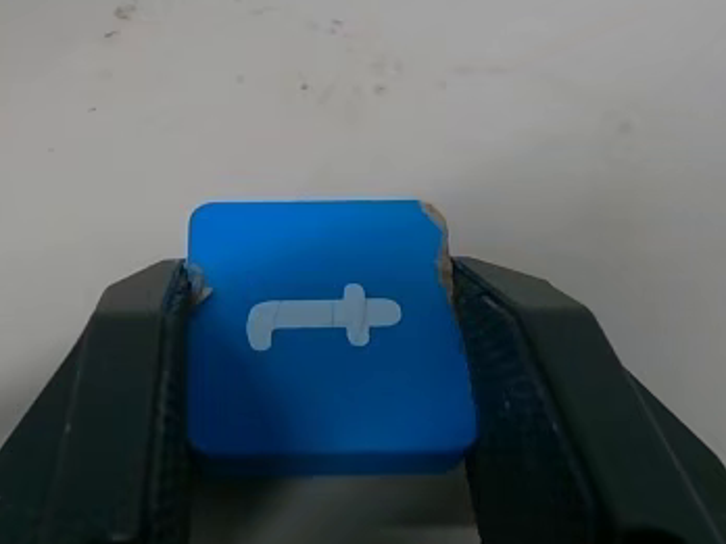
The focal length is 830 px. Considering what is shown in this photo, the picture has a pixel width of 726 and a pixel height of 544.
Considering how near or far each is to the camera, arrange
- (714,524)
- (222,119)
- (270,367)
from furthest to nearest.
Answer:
(222,119) → (270,367) → (714,524)

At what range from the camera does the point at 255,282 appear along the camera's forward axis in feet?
0.296

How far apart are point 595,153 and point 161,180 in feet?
0.209

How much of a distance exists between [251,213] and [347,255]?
0.040 ft

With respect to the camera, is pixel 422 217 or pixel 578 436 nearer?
pixel 578 436

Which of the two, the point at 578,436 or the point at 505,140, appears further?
the point at 505,140

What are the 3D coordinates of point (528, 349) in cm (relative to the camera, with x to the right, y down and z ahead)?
(1.4, 0.7, 7.7)

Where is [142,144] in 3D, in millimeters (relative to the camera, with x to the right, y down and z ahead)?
(-32, -18, 115)

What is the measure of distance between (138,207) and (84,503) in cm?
5.7

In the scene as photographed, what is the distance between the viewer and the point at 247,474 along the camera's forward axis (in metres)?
0.091

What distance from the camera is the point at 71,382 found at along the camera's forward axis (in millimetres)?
68

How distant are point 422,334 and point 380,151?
39 millimetres

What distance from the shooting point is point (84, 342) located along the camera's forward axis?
0.236ft

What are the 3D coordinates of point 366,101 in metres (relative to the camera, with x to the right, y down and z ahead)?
(0.000, -0.026, 0.125)

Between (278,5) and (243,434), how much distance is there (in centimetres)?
7.5

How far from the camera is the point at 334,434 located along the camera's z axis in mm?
89

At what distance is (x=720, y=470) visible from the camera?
0.071 m

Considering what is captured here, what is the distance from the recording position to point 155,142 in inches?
4.55

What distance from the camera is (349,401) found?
0.090 meters

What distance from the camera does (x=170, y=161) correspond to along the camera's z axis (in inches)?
4.50

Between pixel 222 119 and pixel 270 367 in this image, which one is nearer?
pixel 270 367

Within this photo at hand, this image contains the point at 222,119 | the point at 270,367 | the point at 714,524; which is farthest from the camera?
the point at 222,119
